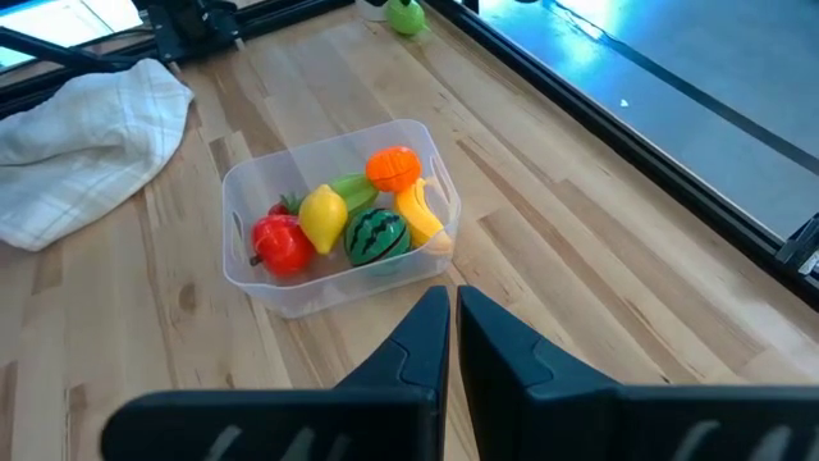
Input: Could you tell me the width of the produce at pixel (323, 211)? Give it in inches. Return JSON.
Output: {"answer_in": 1.8}
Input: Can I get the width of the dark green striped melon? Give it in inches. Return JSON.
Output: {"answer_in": 2.2}
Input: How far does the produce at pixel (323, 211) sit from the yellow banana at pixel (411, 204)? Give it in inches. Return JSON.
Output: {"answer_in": 3.2}
